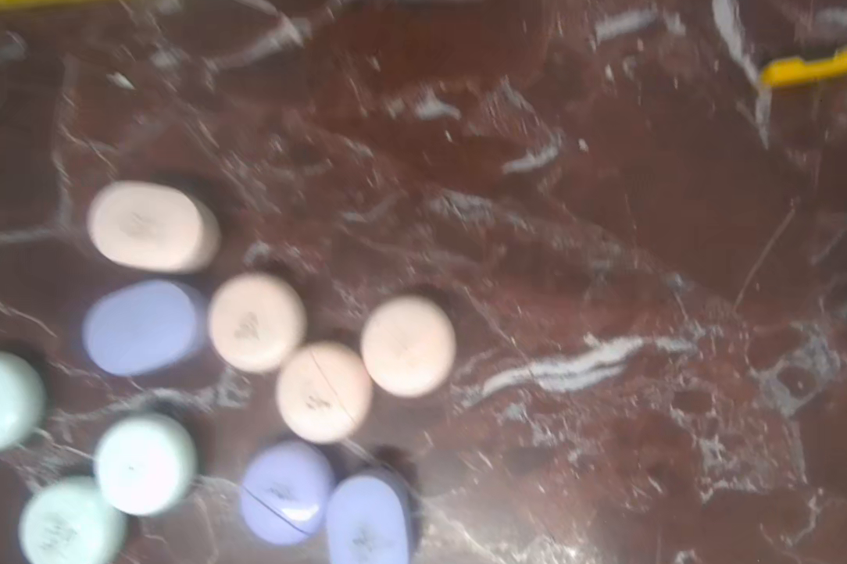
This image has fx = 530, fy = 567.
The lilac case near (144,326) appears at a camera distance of 27.2cm.
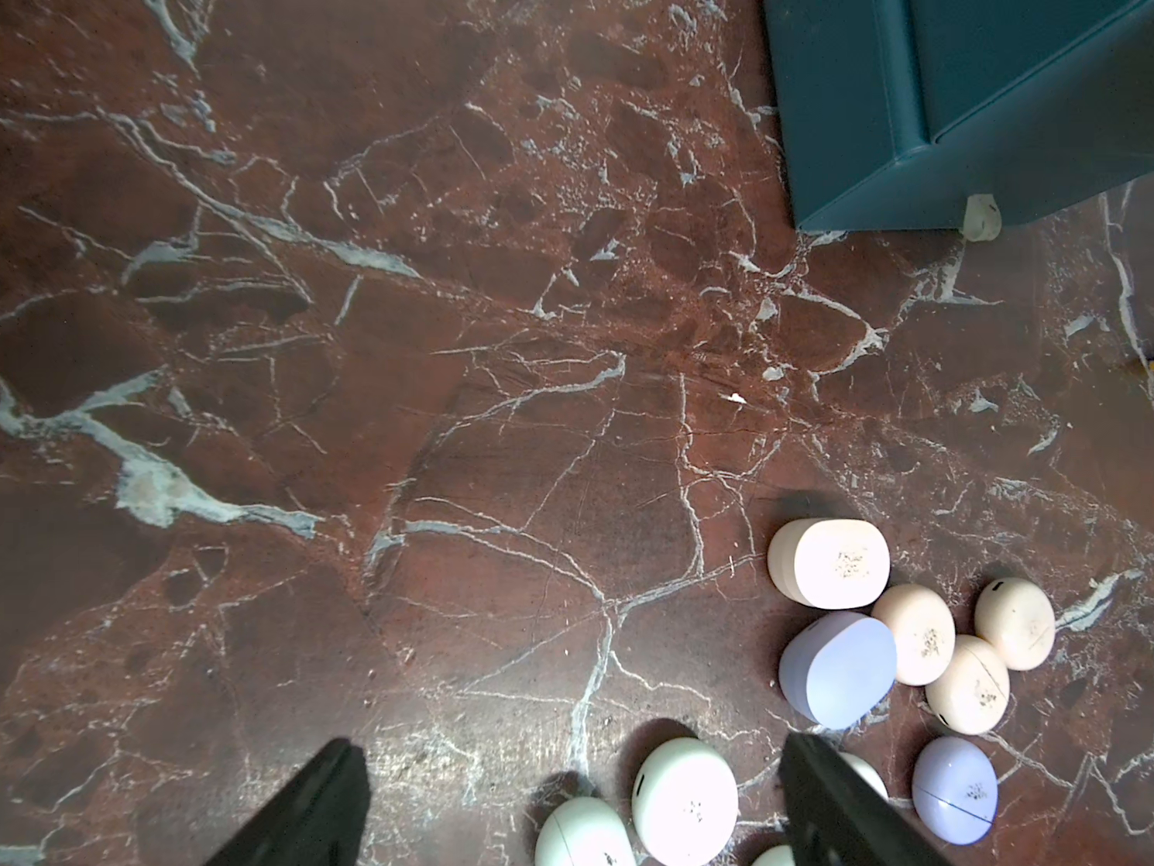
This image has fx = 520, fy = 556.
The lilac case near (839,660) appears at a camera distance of 25.0cm.
